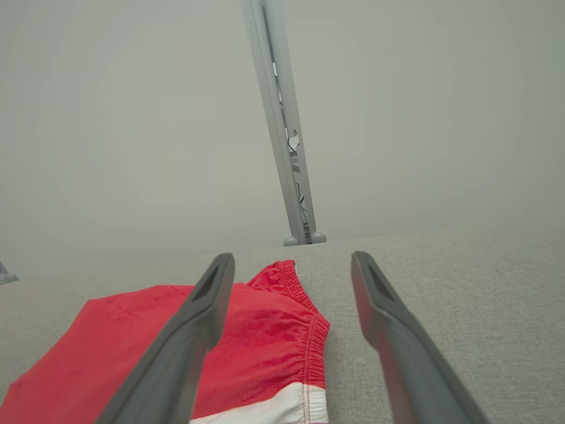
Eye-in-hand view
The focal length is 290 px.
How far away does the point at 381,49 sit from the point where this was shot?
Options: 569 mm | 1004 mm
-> 569 mm
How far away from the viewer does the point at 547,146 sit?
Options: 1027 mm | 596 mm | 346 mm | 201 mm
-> 596 mm
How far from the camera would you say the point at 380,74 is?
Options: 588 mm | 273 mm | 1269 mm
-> 588 mm
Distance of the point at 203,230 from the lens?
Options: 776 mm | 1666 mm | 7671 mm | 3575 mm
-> 776 mm
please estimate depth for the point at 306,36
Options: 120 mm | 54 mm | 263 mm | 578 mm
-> 578 mm
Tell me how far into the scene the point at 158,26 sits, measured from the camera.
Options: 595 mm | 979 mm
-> 595 mm
